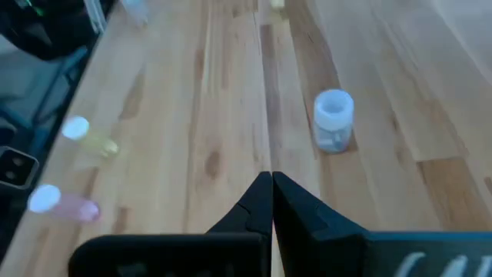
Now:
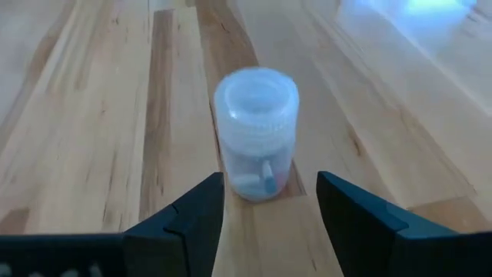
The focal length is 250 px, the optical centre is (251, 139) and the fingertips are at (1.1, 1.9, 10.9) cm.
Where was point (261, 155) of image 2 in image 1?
[333, 130]
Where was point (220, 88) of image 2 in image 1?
[316, 101]
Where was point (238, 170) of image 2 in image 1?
[322, 136]
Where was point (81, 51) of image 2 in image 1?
[219, 61]
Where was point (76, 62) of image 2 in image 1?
[219, 69]
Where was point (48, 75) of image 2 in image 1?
[206, 79]
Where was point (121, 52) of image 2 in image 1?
[244, 61]
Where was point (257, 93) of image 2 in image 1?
[333, 102]
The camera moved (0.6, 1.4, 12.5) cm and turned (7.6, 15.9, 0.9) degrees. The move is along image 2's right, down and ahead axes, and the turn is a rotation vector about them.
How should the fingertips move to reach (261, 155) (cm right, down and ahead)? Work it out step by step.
Same point in image 1: (333, 130)
Lens distortion: small
Without the rotation = (333, 130) rotated by (-7.6, -15.9, -0.9) degrees = (261, 162)
Parallax in y = 162 - 155 = 7 px, too small to triangulate
Depth by eye ≈ 9.7 cm
Right of the camera = (x - centre x) × depth / focal length = (261 - 251) × 9.7 / 250 = 0.4 cm
Down from the camera = (y - centre y) × depth / focal length = (155 - 139) × 9.7 / 250 = 0.6 cm
From the fingertips = (right, down, depth) - fingertips = (0.4, 0.6, 9.7) - (1.1, 1.9, 10.9) = (-0.7, -1.3, -1.2) cm
Is that point where the fingertips would close? maybe
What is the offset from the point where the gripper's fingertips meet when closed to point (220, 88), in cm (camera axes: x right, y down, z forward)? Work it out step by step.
Same point in image 1: (316, 101)
Lens distortion: small
Without the rotation = (316, 101) rotated by (-7.6, -15.9, -0.9) degrees = (244, 135)
Parallax in y = 135 - 88 = 47 px
Pixels from centre = 135 - 139 = -4 px
Depth = (focal length × move down - pixels from centre × move ahead) / parallax = (250 × 1.4 - (-4) × 12.5) / 47 = (350 - (-50)) / 47 = 400 / 47 = 8.5 cm
Right of the camera = (x - centre x) × depth / focal length = (220 - 251) × 8.5 / 250 = -1.1 cm
Down from the camera = (y - centre y) × depth / focal length = (88 - 139) × 8.5 / 250 = -1.7 cm
From the fingertips = (right, down, depth) - fingertips = (-1.1, -1.7, 8.5) - (1.1, 1.9, 10.9) = (-2.2, -3.6, -2.4) cm
Is that point where the fingertips would close? no
